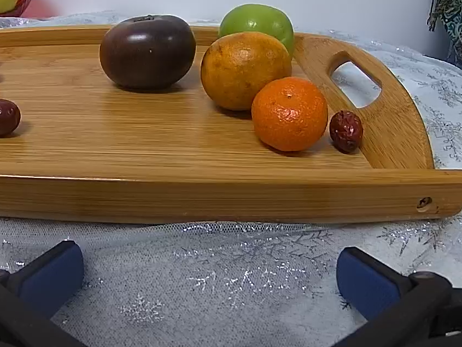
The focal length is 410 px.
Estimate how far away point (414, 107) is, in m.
0.206
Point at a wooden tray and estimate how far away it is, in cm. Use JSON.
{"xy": [93, 150], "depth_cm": 20.3}
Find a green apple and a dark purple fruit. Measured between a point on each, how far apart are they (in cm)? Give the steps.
Green apple: at (250, 16), depth ~ 27.6 cm
Dark purple fruit: at (147, 51), depth ~ 25.0 cm
Difference in the image plane ~ 7.5 cm
Depth difference = 27.6 - 25.0 = 2.6 cm
Total distance = sqrt(difference in the image plane**2 + depth difference**2) = sqrt(7.5**2 + 2.6**2) = 7.9 cm
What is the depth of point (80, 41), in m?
0.365
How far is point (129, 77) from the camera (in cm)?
25.9
